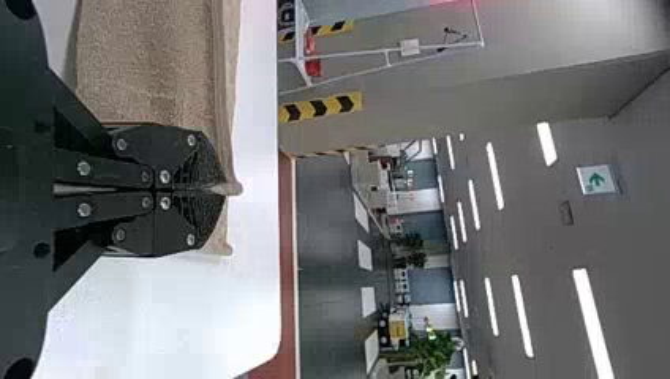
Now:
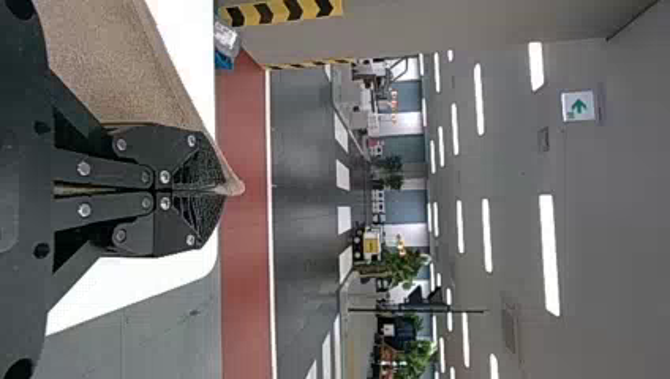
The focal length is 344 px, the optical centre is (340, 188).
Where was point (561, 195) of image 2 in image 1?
[596, 269]
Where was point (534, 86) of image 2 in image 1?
[548, 161]
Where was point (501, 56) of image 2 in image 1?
[511, 134]
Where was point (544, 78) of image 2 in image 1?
[556, 154]
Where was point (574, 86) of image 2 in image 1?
[588, 160]
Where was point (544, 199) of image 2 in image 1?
[578, 274]
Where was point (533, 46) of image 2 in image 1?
[541, 126]
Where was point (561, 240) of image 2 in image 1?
[605, 319]
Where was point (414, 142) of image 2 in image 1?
[434, 219]
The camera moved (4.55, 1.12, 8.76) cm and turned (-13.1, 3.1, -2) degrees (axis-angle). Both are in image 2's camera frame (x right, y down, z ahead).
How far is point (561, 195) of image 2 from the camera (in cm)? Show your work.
Same point in image 1: (596, 269)
Lens distortion: small
With the camera's turn undone = (596, 269) rotated by (13.1, -3.1, 2) degrees = (560, 195)
Parallax in x = 560 - 561 = -1 px, too small to triangulate
Estimated depth ~ 330.0 cm
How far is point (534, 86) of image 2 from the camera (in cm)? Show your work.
Same point in image 1: (548, 161)
Lens distortion: small
With the camera's turn undone = (548, 161) rotated by (13.1, -3.1, 2) degrees = (534, 88)
Parallax in y = 88 - 86 = 2 px, too small to triangulate
Estimated depth ~ 375.5 cm
